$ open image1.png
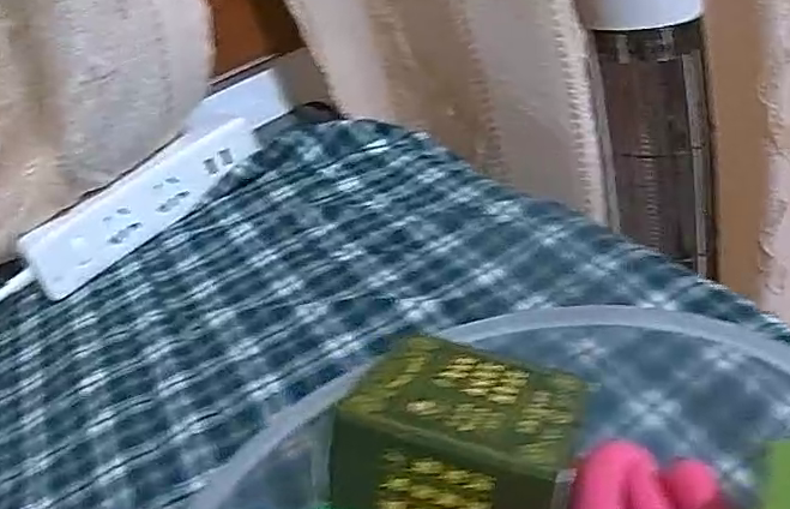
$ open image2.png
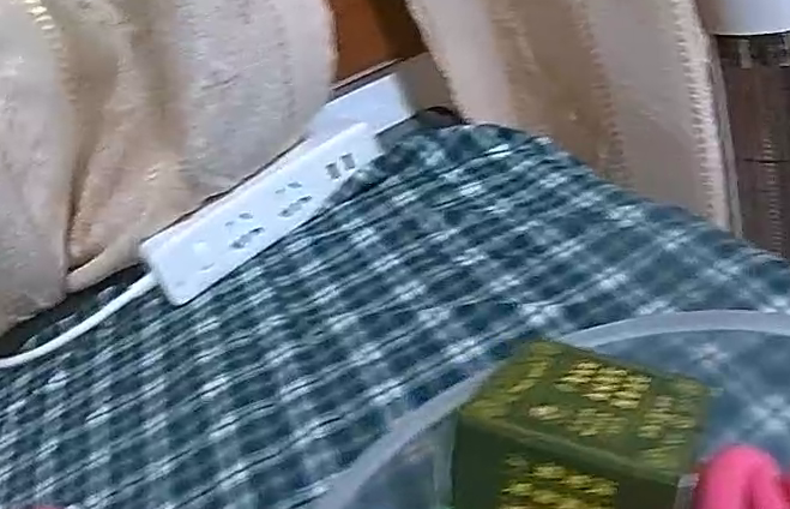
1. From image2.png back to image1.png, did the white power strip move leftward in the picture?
yes
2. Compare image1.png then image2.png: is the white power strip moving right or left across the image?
right
